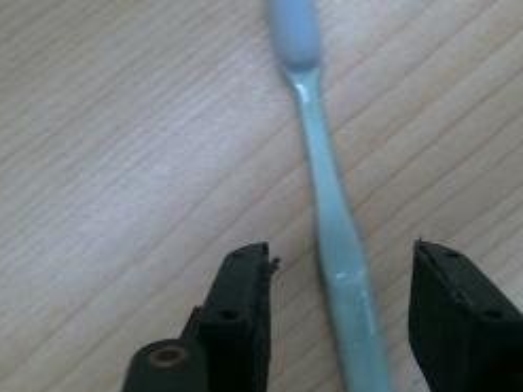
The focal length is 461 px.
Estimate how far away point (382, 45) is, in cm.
12.6
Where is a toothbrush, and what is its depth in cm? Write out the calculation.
Pixel: (344, 286)
Endpoints: (318, 259), (362, 250)
Span in pixels = √((362 − 318)² + (259 − 250)²) = 45 px
Physical span ≈ 1.2 cm
Depth = focal length × physical span ÷ span in pixels = 461 × 1.2 ÷ 45 = 12.3 cm
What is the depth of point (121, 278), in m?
0.132
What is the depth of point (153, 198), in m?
0.129
